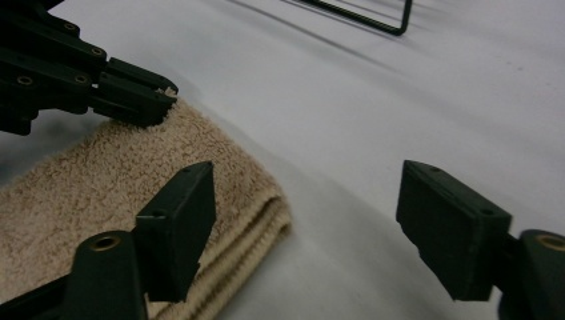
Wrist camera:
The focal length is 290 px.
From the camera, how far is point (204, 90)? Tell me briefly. 7.7 in from the camera.
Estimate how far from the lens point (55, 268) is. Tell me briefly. Somewhere near 4.5 in.
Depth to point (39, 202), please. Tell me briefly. Approximately 5.8 in.
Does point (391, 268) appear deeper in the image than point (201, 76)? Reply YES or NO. NO
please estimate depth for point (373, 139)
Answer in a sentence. I'd estimate 6.0 in.
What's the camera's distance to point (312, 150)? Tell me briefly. 6.1 in or so.
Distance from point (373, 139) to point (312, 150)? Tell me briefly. Somewhere around 1.3 in.
